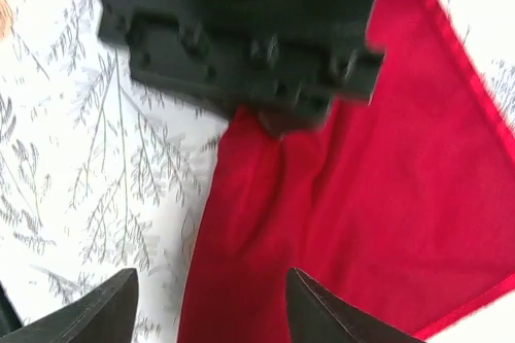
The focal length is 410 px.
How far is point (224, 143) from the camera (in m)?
0.194
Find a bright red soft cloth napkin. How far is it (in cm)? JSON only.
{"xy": [407, 206], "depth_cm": 20.5}
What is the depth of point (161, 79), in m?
0.120
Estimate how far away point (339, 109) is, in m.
0.201
